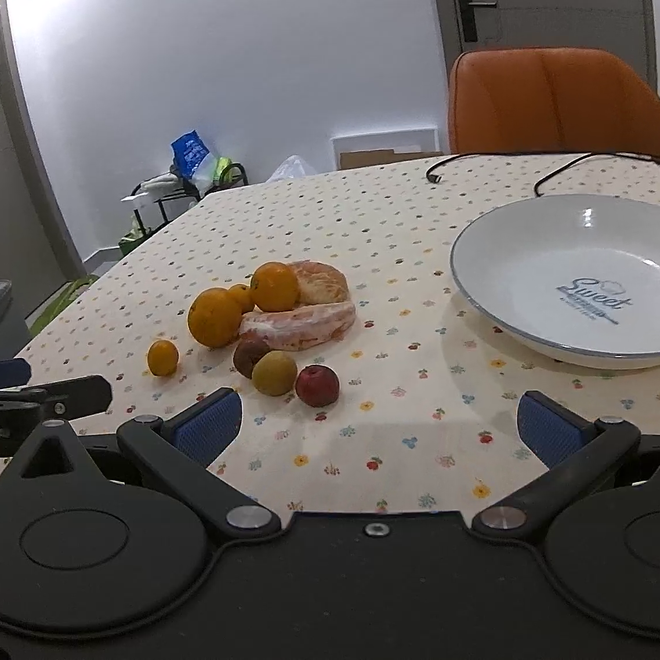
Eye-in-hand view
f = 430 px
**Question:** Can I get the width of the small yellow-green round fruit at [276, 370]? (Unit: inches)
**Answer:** 1.0 in

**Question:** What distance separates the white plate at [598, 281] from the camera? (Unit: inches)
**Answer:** 11.5 in

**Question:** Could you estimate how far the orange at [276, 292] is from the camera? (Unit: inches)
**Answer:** 12.5 in

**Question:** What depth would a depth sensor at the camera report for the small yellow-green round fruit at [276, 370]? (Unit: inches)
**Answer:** 9.8 in

